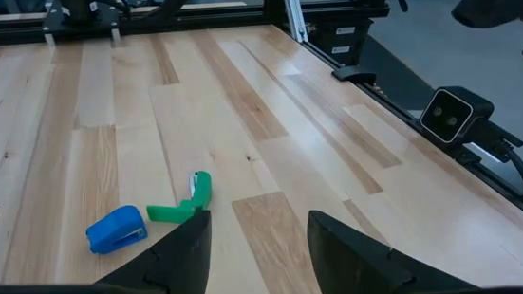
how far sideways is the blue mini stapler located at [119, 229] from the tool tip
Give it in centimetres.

left: 8.9

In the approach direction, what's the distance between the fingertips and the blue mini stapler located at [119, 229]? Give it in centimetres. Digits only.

8.6

